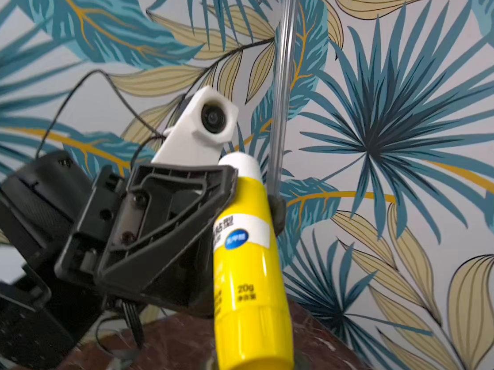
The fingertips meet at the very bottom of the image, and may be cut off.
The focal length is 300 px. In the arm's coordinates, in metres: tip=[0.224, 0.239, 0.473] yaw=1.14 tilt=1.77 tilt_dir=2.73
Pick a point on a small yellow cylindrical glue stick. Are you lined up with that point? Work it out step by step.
Small yellow cylindrical glue stick: pixel (252, 309)
Spot straight below the gripper: (254, 369)
Gap right in the picture ≈ -0.003 m
Gap up in the picture ≈ 0.000 m
Picture right, in the arm's axes = (cos(yaw), sin(yaw)) = (cos(1.14), sin(1.14)) = (0.418, 0.909)
Picture up, in the arm's axes = (-sin(yaw), cos(yaw)) = (-0.909, 0.418)
Move = gap right × picture right + gap up × picture up = -0.003 × (0.418, 0.909) + 0.000 × (-0.909, 0.418) = (-0.001, -0.003) m
Goal = tip + move = (0.224, 0.239) + (-0.001, -0.003) = (0.223, 0.236) m
Length of the move = √((-0.001)² + (-0.003)²) = 0.003 m
Lined up (within 0.02 m)? 0.003 < 0.02, so yes
